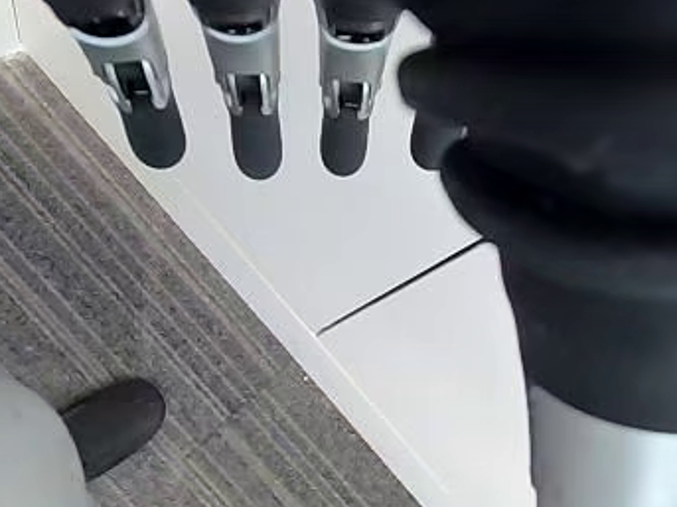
- depth from camera for point [200, 407]
- 60.8 cm
- depth from camera for point [458, 20]
- 5.6 cm
- depth from camera for point [612, 363]
- 5.9 cm
- depth from camera for point [32, 44]
- 63.0 cm
